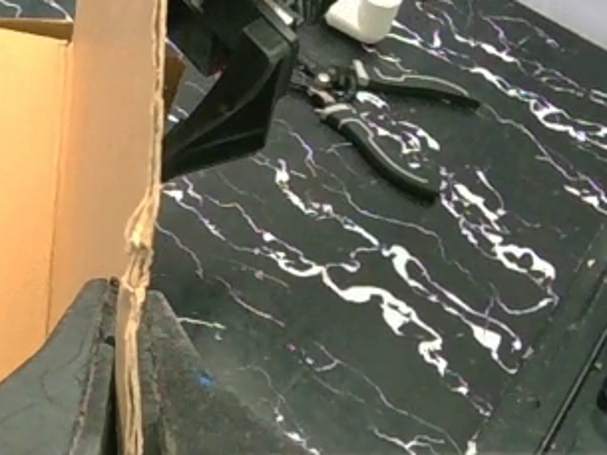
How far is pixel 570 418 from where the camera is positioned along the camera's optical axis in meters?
0.578

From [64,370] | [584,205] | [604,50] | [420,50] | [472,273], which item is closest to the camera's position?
[64,370]

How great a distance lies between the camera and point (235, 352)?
53.4 cm

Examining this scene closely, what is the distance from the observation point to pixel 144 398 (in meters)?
0.097

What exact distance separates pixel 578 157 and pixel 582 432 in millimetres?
238

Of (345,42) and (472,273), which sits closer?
(472,273)

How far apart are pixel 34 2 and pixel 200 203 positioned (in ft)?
0.758

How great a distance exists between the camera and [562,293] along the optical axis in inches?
25.03

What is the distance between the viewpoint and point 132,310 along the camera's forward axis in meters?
0.118

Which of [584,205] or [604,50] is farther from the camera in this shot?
[604,50]

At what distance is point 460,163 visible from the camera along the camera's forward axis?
0.685 metres

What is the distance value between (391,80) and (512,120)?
103 mm

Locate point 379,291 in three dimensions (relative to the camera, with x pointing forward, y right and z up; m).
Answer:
(0.593, 0.047, -0.042)

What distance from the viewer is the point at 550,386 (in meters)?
0.590

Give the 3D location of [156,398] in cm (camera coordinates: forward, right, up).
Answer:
(9.3, -1.6, -1.9)

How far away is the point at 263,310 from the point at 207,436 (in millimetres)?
476

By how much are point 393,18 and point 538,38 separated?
134 mm

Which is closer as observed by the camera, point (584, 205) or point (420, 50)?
point (584, 205)

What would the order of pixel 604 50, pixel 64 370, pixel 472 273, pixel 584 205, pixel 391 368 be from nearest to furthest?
pixel 64 370, pixel 391 368, pixel 472 273, pixel 584 205, pixel 604 50

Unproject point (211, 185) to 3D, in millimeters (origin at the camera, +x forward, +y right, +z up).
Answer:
(606, -66, 29)

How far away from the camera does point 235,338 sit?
54.1 centimetres

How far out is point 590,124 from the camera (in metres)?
0.753

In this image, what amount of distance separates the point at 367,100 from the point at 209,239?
196mm
